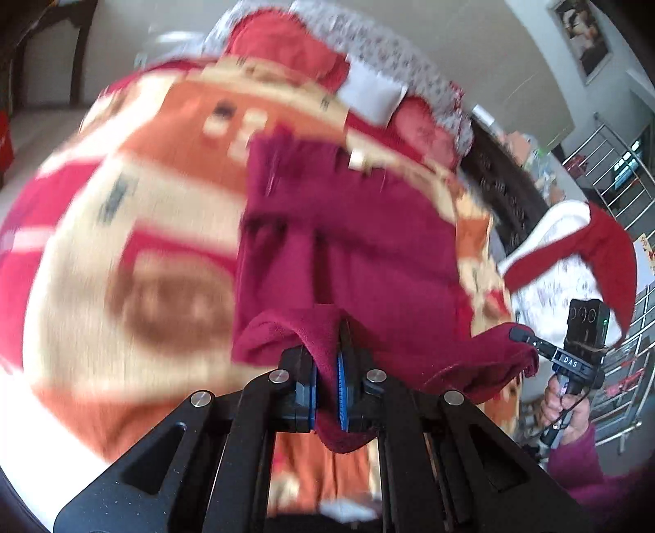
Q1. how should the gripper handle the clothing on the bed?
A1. pinch the fabric gently and lift it slowly so it doesn't snag or drag the blanket along.

Q2. In this picture, how far from the camera is the spot at (x=283, y=149)? A rough figure will do.
A2. 33cm.

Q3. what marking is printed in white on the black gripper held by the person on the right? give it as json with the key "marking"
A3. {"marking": "DAS"}

Q4. Tell me how far it is between the spot at (x=440, y=335) and the spot at (x=523, y=300). A rough figure will do.
A4. 57cm.

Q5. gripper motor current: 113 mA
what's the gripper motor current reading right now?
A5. the gripper motor current is 113 mA.

Q6. Range to the spot at (x=440, y=335)? A rough figure will do.
A6. 35cm.

Q7. Estimate depth: the maroon fleece garment located at (x=351, y=247). A rough figure will do.
A7. 33cm.

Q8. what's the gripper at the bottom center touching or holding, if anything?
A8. a maroon garment

